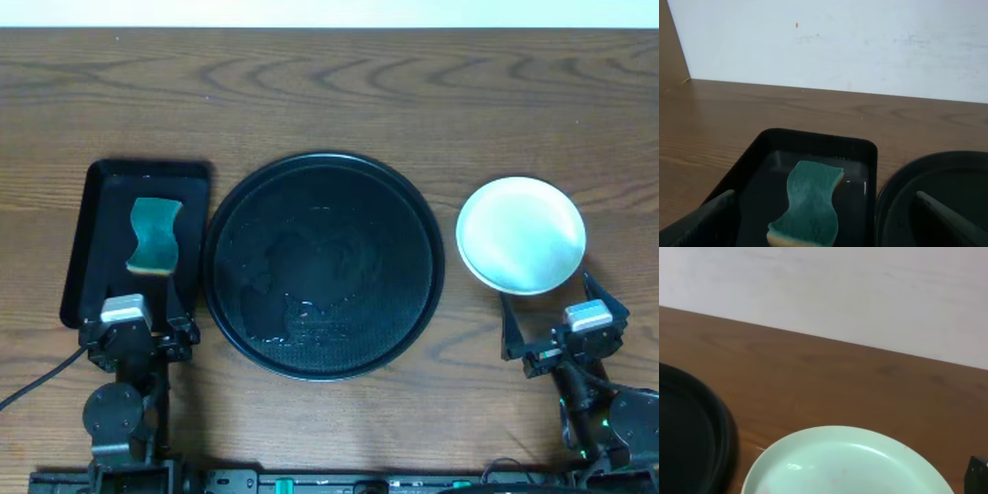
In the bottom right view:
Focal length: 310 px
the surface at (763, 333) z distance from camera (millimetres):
602
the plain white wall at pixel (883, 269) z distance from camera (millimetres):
544
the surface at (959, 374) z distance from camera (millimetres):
560
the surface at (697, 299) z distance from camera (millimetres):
636
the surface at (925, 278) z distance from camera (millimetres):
539
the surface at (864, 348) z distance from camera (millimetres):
605
